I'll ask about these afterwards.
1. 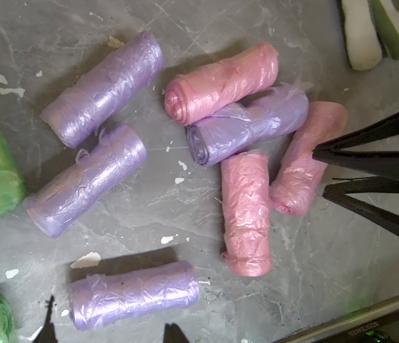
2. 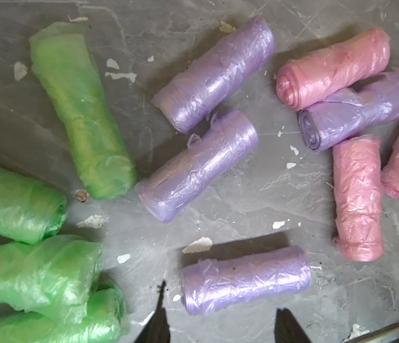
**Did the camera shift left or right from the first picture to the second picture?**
Left

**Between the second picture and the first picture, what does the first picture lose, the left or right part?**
Left

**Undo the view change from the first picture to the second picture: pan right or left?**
Right

